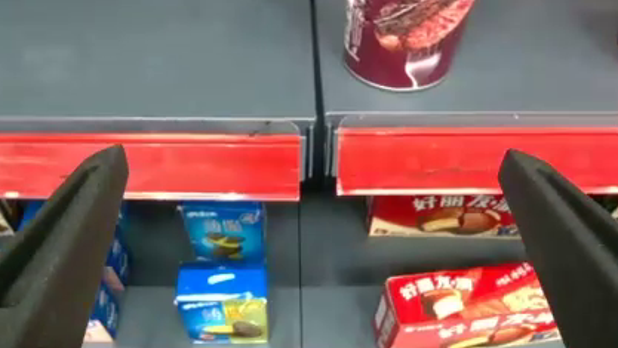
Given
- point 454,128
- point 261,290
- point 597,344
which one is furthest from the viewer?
point 261,290

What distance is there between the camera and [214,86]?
307mm

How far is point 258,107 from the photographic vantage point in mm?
299

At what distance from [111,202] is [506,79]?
0.258m

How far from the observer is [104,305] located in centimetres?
52.0

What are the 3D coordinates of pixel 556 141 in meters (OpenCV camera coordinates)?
(0.134, -0.018, 0.271)

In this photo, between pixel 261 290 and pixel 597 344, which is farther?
pixel 261 290

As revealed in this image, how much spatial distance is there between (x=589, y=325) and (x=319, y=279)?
0.498 metres

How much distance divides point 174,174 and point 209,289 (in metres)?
0.187

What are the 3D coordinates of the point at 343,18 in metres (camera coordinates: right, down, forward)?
(0.024, -0.112, 0.351)

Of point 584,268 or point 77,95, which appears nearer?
point 584,268

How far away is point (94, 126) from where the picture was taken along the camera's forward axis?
0.929ft

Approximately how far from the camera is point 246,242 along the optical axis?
1.808 feet

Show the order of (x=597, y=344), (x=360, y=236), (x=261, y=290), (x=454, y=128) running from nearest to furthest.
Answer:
(x=597, y=344)
(x=454, y=128)
(x=261, y=290)
(x=360, y=236)

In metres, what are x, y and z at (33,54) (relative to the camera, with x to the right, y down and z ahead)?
(-0.182, -0.080, 0.311)

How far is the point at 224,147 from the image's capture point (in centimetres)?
28.8

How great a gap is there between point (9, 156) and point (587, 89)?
0.340 metres

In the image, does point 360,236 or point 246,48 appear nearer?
point 246,48

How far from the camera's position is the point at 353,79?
0.312 meters

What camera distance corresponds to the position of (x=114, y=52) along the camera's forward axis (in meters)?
0.318

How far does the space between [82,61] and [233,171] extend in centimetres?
12.7

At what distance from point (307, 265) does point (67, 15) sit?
1.234ft

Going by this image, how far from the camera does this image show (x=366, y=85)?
307 mm
